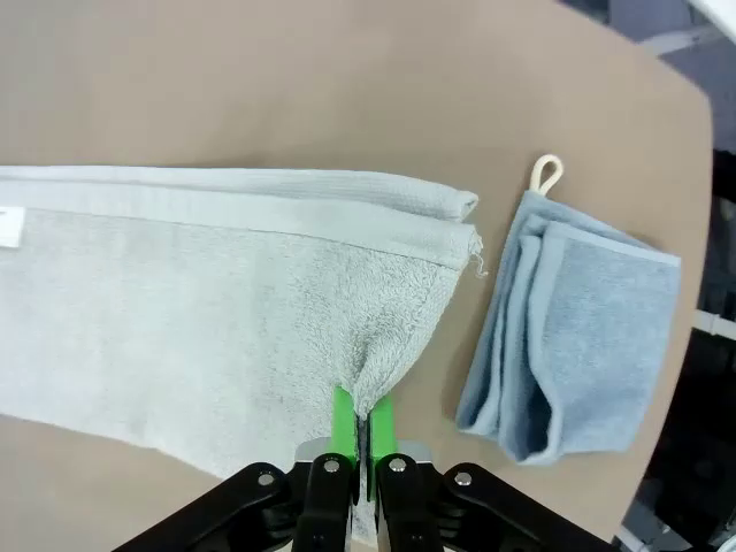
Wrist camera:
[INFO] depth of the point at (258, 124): 22.3 centimetres
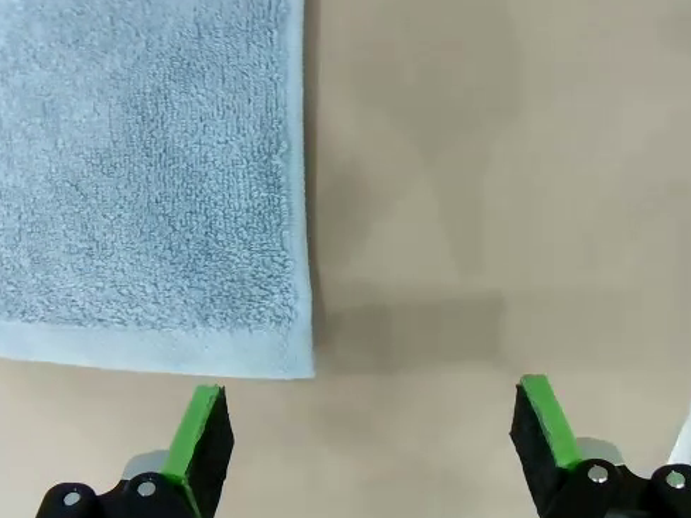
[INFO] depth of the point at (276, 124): 15.2 centimetres
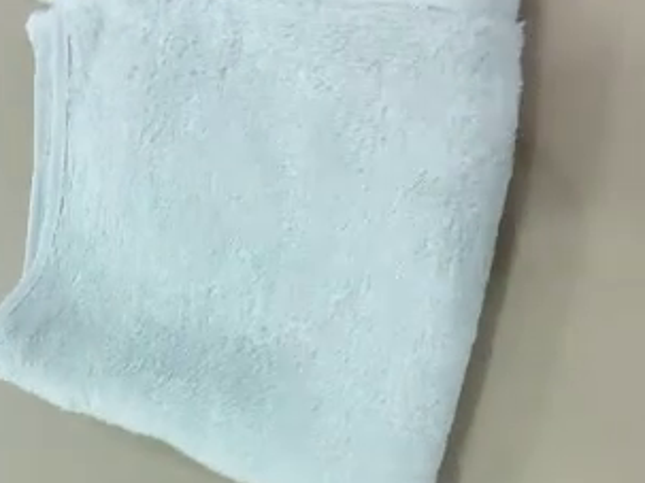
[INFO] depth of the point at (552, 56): 21.1 centimetres
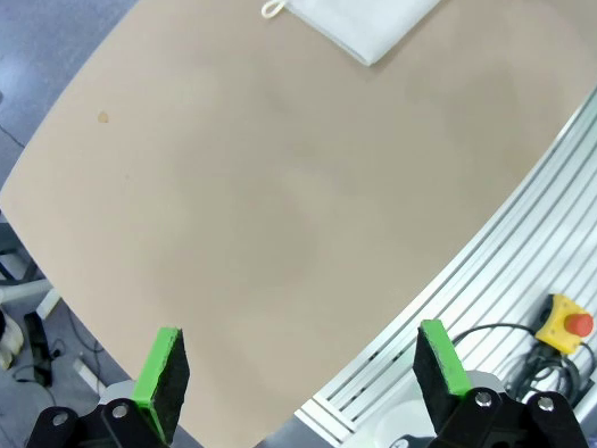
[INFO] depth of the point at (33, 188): 58.3 centimetres
